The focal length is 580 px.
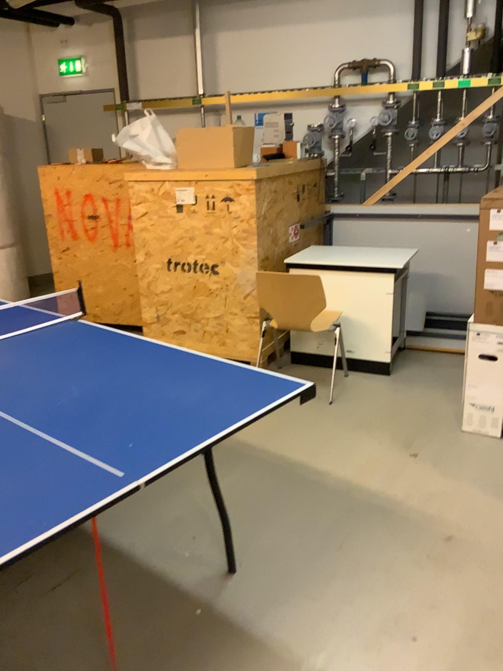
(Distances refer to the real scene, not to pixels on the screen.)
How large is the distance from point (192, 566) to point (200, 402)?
76 cm

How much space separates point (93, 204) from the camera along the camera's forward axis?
4810mm

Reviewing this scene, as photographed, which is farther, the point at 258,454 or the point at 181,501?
the point at 258,454

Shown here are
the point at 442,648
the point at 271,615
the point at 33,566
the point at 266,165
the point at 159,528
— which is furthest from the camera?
the point at 266,165

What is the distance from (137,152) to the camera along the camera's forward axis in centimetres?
389

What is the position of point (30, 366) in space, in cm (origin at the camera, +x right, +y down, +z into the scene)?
(-84, 12, 221)

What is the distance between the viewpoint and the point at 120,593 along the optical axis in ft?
6.85

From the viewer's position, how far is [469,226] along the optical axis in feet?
15.1

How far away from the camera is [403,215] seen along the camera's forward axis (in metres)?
4.79

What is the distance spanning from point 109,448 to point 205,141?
2.75m

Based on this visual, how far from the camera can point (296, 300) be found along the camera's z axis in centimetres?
344

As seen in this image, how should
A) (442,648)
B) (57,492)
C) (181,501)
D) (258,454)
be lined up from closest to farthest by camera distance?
1. (57,492)
2. (442,648)
3. (181,501)
4. (258,454)

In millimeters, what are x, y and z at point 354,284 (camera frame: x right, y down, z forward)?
(679, -340, 3847)

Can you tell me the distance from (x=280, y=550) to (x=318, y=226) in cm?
294

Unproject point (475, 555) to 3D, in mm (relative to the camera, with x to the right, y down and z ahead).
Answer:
(846, 834, 2219)

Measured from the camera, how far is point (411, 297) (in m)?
4.71

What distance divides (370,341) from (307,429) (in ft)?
3.02

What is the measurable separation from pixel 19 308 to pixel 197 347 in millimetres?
1565

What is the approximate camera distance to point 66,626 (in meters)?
1.96

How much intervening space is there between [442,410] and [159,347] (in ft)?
6.11

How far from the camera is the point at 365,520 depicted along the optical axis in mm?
2466

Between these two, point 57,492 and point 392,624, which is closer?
point 57,492

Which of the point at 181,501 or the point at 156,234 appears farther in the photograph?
the point at 156,234
